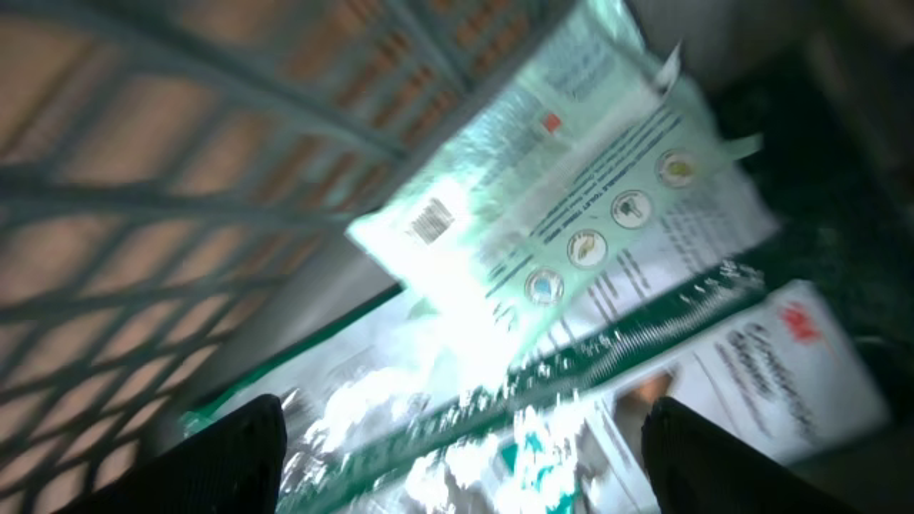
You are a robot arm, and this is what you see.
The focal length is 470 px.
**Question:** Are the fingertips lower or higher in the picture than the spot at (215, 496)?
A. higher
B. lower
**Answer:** A

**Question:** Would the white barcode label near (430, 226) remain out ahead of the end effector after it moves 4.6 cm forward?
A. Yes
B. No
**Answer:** A

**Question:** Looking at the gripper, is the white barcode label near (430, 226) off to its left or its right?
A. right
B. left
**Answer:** B

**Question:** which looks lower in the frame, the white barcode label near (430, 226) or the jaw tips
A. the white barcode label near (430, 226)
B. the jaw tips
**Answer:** B

